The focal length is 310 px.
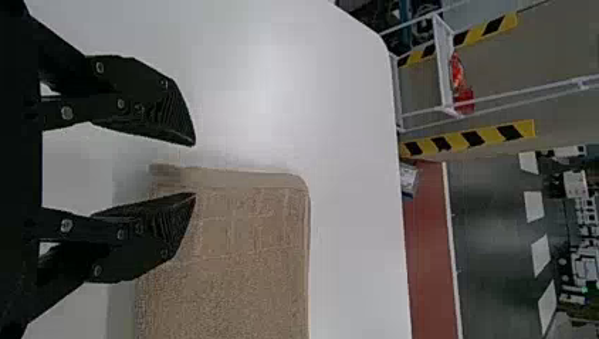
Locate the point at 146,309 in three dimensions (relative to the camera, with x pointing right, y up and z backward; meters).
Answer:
(-0.107, -0.099, -0.214)

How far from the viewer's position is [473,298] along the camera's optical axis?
3012 millimetres

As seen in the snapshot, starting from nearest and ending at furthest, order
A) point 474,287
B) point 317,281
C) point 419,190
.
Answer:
point 317,281 < point 419,190 < point 474,287

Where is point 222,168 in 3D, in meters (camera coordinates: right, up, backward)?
(-0.067, 0.001, -0.267)

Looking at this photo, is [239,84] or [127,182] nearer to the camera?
[127,182]

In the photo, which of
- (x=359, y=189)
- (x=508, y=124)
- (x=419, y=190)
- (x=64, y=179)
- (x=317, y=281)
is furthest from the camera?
(x=419, y=190)

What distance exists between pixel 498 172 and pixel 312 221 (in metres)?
4.857

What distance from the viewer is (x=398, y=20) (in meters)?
2.183

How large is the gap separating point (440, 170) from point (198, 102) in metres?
2.920

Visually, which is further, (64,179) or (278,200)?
(278,200)

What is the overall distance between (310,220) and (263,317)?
10.3cm

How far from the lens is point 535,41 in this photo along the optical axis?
5.344 feet

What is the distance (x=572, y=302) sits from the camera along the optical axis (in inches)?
256.77

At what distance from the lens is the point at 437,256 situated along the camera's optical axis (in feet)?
8.532

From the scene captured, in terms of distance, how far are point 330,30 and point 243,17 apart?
0.136 m

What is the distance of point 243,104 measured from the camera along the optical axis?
0.290 m

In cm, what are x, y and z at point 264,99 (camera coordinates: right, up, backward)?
(-3.5, 7.0, -30.8)

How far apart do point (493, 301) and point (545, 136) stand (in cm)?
254.3

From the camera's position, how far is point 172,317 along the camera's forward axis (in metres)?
0.225

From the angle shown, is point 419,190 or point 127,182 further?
point 419,190

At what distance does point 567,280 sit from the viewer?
7.154 meters

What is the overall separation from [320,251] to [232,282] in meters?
0.112

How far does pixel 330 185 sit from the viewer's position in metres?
0.362
